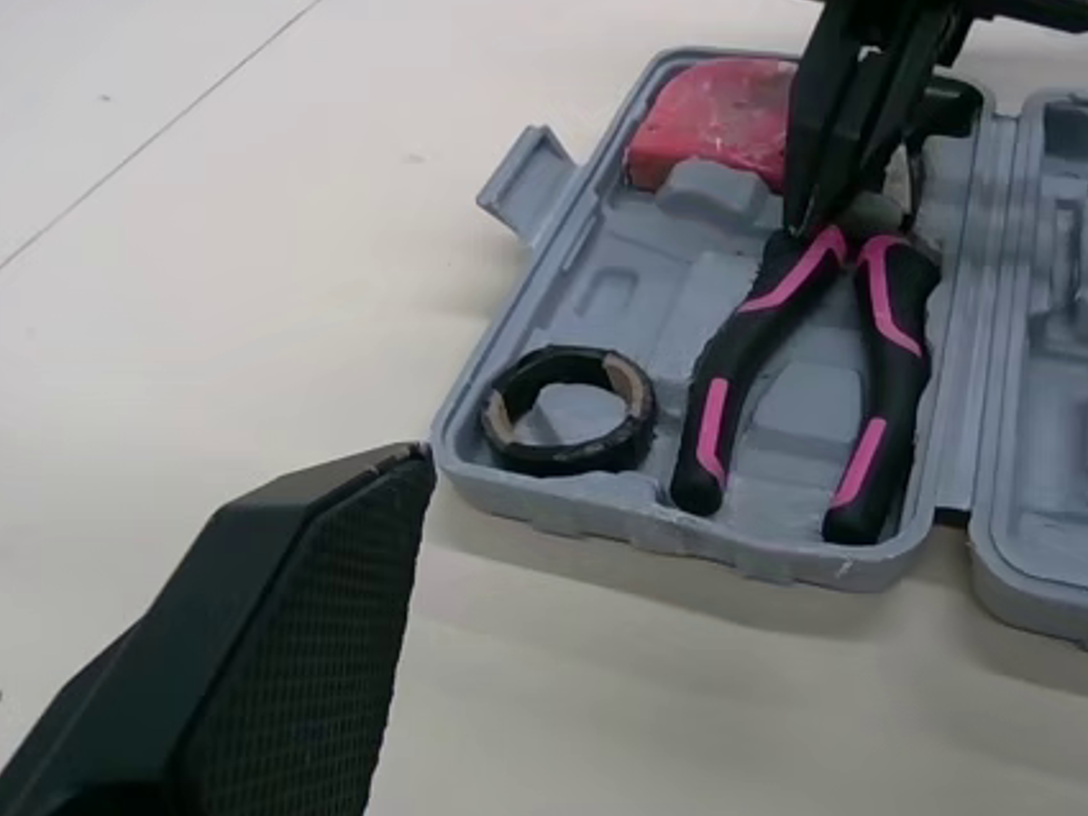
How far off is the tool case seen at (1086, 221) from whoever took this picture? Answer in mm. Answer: roughly 286 mm
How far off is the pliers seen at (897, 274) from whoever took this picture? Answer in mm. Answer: roughly 274 mm
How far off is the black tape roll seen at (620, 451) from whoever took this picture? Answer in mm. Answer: roughly 241 mm
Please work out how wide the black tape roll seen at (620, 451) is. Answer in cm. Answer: roughly 4.3 cm
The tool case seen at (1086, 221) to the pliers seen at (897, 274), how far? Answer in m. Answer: roughly 0.060 m
